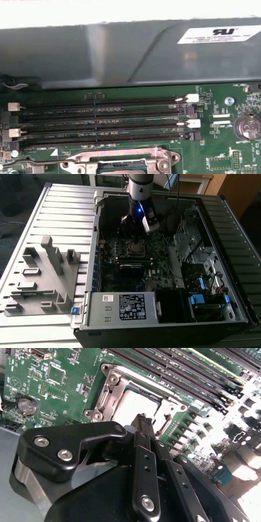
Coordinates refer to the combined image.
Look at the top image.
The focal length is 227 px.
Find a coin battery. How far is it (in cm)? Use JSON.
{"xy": [248, 126], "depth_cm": 19.3}
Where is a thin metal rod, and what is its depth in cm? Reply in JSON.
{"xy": [34, 162], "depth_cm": 18.9}
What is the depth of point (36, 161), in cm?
19.2
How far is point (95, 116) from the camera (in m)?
0.193
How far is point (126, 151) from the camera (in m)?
0.193
